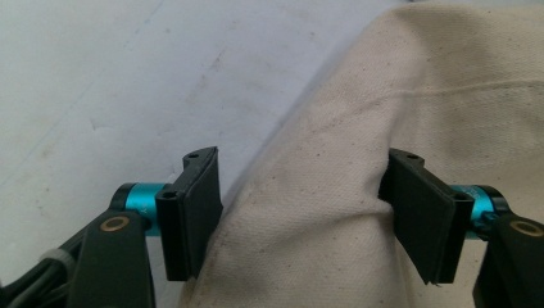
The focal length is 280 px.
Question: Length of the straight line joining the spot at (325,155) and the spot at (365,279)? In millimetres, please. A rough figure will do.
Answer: 38

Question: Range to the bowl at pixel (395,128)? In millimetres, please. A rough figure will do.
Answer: No bowl in this image

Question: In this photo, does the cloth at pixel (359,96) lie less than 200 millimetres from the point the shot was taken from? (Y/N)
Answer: Y

